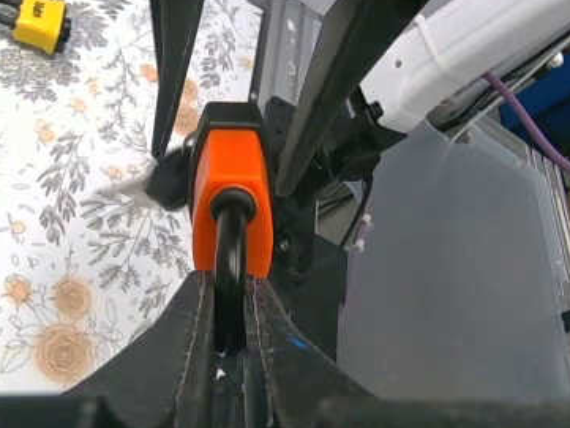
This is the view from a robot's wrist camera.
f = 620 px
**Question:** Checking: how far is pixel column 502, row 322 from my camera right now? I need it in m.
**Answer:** about 0.762 m

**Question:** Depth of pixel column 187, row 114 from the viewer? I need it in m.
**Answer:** about 0.594 m

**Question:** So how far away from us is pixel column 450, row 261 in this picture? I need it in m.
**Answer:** about 0.754 m

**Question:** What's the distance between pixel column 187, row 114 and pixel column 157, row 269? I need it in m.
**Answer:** about 0.173 m

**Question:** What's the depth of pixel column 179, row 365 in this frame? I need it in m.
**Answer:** about 0.088 m

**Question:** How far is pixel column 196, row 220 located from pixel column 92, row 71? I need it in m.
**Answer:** about 0.442 m

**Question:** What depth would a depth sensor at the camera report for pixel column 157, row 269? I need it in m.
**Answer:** about 0.493 m

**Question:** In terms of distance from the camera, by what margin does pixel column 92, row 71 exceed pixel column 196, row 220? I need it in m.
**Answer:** about 0.394 m

